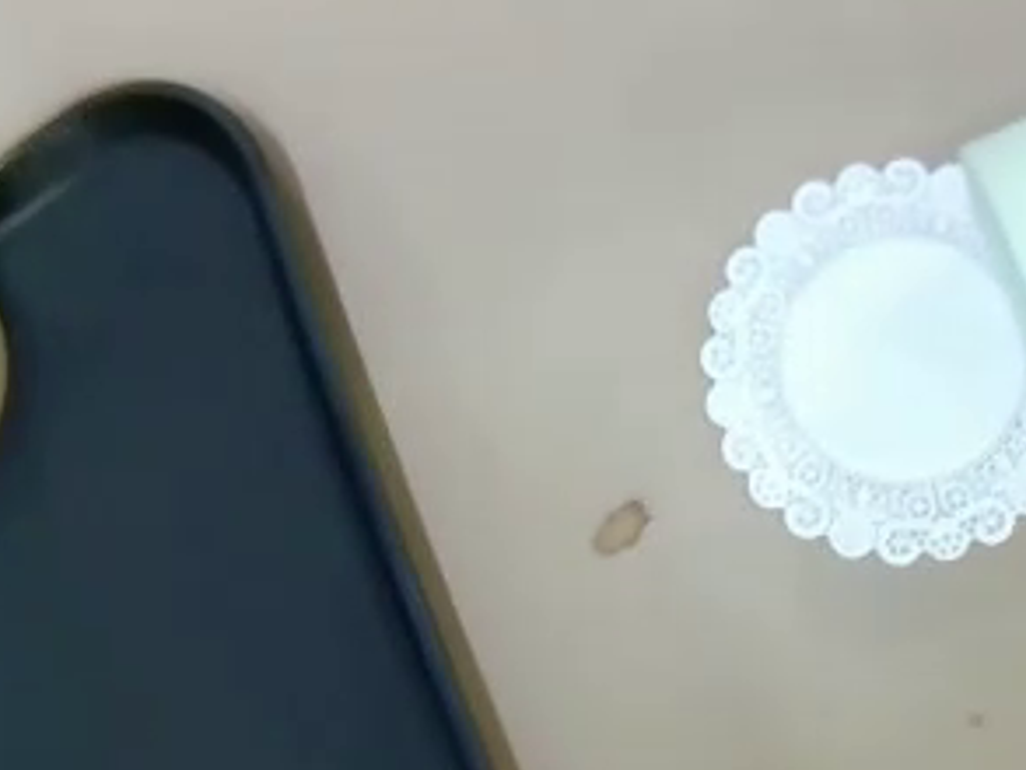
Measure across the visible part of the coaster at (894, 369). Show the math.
Actual size ≈ 9.4 cm
Opposite edges: (795, 202), (948, 559)
Apparent size = sqrt((948 - 795)^2 + (559 - 202)^2) = 388 px
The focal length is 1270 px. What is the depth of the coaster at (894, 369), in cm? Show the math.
Distance = focal length * actual size / apparent size = 1270 * 9.4 / 388 = 30.8 cm
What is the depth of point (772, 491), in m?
0.305
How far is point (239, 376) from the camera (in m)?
0.332
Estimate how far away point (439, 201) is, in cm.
32.9
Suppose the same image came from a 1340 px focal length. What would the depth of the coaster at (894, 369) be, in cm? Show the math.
Distance = focal length * actual size / apparent size = 1340 * 9.4 / 388 = 32.5 cm
